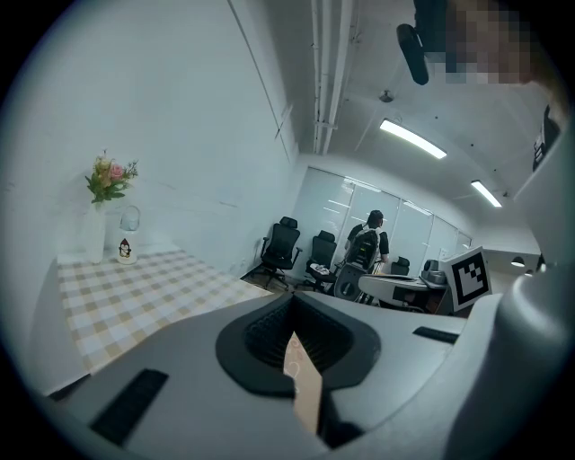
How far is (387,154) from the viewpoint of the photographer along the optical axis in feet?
8.078

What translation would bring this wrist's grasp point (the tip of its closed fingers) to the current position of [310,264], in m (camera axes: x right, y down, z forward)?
(0.351, 0.599, 2.231)

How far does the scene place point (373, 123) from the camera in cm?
191.9

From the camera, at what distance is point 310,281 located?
2489mm

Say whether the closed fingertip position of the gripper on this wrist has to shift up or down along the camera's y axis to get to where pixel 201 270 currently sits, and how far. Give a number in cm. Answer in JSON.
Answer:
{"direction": "down", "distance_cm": 13.9}

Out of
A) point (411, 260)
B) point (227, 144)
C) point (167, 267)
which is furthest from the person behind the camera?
point (411, 260)

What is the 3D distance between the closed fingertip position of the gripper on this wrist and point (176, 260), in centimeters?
66.7

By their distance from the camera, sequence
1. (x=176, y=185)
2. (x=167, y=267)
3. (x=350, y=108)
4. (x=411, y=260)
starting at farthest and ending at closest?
(x=411, y=260) > (x=350, y=108) > (x=176, y=185) > (x=167, y=267)

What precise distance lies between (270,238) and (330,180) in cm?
168.1

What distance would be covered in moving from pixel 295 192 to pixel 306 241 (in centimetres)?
100.6

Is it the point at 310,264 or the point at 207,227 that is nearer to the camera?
the point at 207,227

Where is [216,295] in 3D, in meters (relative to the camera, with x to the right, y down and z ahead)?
(-0.264, 0.240, 0.419)

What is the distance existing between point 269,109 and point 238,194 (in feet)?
3.040

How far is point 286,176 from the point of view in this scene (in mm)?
2376

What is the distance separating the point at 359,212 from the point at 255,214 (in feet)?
6.705

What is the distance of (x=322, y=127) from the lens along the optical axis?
6.117 ft

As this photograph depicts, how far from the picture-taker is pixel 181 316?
26.7 cm

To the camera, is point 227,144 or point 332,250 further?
point 332,250

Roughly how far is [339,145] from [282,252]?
8.463ft

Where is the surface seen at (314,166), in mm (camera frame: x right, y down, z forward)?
(500, -1288, 2684)

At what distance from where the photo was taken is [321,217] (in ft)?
8.663

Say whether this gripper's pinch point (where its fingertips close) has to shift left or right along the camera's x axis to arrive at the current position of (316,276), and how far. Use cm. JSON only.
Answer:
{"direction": "right", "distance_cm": 42.6}

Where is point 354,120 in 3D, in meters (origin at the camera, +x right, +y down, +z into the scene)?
(1.264, -2.112, 2.114)

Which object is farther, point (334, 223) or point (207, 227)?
point (334, 223)

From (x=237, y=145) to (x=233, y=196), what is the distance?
0.422 m

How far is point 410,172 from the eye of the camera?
2.381m

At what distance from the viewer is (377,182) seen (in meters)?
2.510
